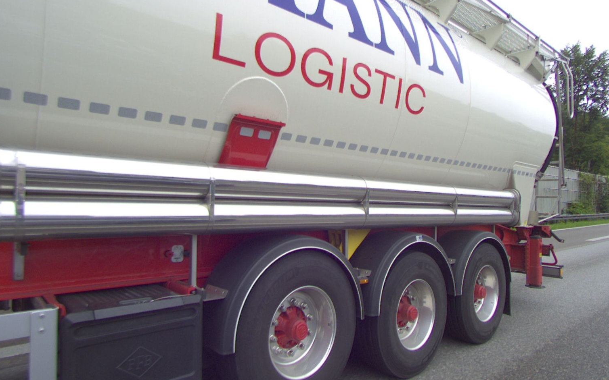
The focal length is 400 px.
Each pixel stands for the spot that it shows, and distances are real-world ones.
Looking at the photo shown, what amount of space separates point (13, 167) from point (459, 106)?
11.7 feet

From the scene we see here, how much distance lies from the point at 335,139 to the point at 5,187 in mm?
1961

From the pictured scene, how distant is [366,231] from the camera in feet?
11.9

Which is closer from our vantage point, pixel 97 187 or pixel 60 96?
pixel 60 96

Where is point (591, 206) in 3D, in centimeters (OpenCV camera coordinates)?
(2641, 152, 3698)

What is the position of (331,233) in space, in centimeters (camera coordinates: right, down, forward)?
(23, 35, 339)

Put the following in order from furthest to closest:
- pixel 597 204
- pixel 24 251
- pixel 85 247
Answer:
pixel 597 204
pixel 85 247
pixel 24 251

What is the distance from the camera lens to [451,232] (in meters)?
4.20

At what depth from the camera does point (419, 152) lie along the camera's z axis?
3.71m

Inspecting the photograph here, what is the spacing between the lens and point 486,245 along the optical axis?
13.9ft

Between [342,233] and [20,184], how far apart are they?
2415mm

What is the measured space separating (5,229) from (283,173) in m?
1.43

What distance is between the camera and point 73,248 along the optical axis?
2.18 metres

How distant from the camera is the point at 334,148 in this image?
3103 mm

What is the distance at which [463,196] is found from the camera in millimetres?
4062

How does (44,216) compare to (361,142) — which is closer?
(44,216)

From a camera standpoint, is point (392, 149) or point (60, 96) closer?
point (60, 96)

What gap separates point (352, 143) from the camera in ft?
10.0

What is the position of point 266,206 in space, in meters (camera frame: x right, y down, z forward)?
(-0.22, 0.10, 2.40)

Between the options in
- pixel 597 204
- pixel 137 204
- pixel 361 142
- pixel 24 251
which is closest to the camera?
pixel 24 251

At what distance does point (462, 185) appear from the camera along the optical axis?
443 centimetres

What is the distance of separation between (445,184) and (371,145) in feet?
4.30

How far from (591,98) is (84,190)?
253 ft
